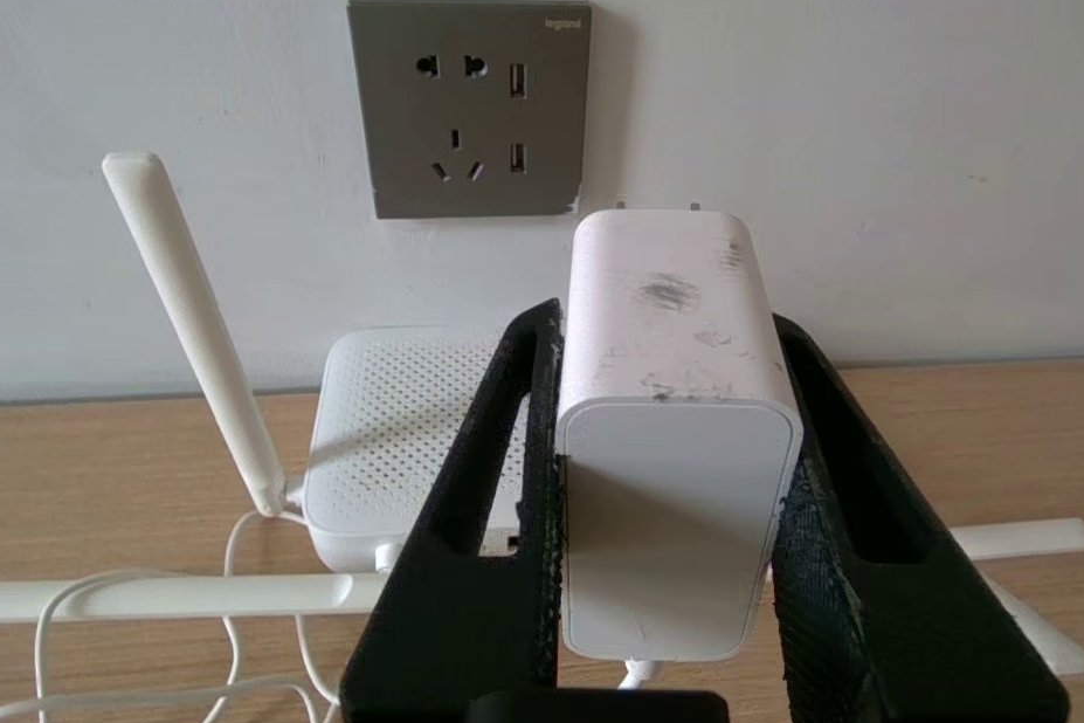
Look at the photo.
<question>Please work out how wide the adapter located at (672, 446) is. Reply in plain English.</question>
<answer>I'd estimate 0.030m.</answer>
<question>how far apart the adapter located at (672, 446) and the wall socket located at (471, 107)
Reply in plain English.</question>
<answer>About 0.228m apart.</answer>
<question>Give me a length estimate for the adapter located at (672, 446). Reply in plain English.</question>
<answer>Around 0.073m, longest side.</answer>
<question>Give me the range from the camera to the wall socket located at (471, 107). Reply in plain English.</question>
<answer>0.287m from the camera.</answer>
